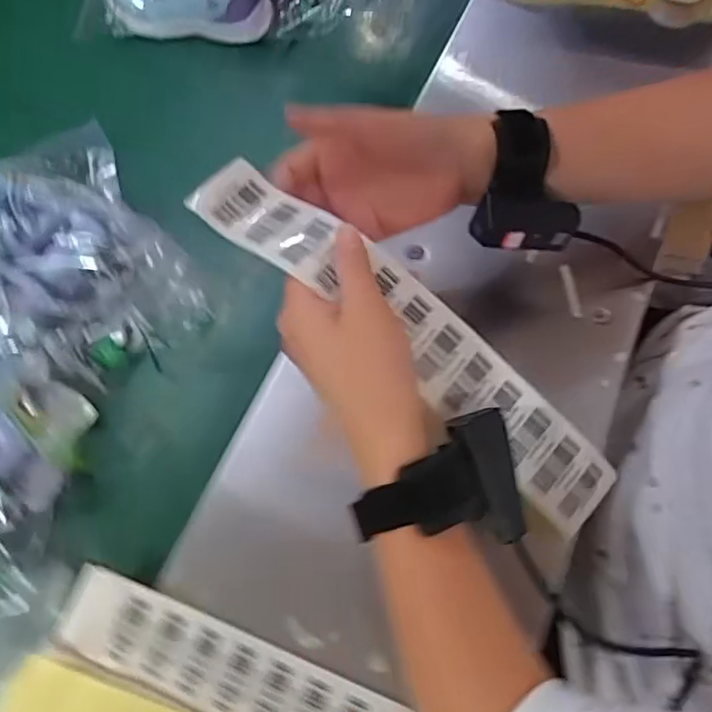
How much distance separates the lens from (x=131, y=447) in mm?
500

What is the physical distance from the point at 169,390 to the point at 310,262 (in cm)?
21.8

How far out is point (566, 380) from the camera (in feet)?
1.536

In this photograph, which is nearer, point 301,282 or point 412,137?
point 301,282

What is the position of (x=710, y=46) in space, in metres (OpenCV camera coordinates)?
(0.372, -0.325, 0.657)

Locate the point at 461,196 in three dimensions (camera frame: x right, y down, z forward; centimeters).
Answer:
(7.3, -11.1, 43.5)

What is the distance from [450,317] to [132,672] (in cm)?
29.6

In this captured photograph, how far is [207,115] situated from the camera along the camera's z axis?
999 millimetres

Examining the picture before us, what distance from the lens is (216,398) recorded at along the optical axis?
52.5 cm

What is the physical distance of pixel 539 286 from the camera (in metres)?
0.548

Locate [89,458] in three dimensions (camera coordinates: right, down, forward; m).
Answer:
(-0.207, 0.080, 0.486)

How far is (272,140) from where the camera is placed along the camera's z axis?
1.053 meters

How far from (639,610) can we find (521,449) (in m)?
0.154

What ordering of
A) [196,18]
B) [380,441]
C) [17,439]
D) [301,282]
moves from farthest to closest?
1. [196,18]
2. [17,439]
3. [301,282]
4. [380,441]

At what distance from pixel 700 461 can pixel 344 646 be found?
9.86 inches

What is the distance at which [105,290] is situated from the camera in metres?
0.510

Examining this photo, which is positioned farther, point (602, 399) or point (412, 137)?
point (602, 399)

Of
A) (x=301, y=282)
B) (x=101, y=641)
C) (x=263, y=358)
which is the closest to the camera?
(x=301, y=282)

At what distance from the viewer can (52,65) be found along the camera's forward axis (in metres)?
0.877

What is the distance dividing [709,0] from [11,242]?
2.145 ft

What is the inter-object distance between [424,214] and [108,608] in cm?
33.7

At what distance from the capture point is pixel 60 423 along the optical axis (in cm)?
47.3

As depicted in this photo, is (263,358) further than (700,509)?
Yes
